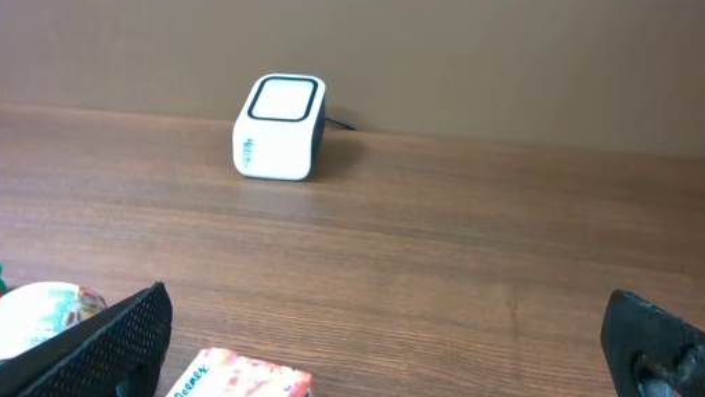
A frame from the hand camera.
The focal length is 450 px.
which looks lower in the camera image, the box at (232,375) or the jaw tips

In the camera image, the box at (232,375) appears lower than the jaw tips.

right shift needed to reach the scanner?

No.

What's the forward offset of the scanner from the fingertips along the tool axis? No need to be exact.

0.38 meters.

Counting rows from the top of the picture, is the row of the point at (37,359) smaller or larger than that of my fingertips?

The row number is larger for the point at (37,359).

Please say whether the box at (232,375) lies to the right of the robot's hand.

No.

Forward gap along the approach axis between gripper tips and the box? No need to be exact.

The box is 0.10 meters ahead.

